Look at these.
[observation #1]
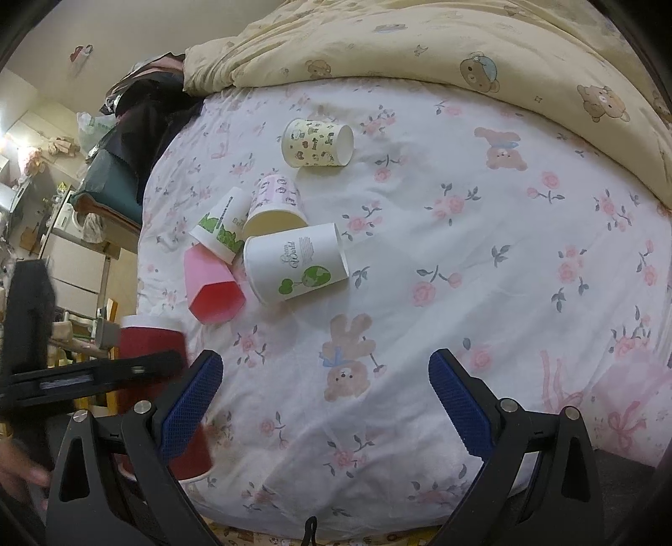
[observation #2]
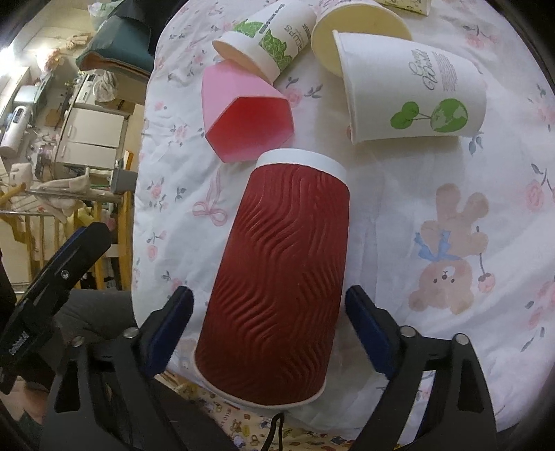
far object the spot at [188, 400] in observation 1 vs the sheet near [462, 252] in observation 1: The sheet near [462, 252] in observation 1.
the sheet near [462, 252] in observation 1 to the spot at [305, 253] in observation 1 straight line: 0.133 m.
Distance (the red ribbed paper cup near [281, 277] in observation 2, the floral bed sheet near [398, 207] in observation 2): 0.085 m.
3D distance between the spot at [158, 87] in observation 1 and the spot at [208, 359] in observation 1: 1.217 m.
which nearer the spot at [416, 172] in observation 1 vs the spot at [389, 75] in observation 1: The spot at [416, 172] in observation 1.
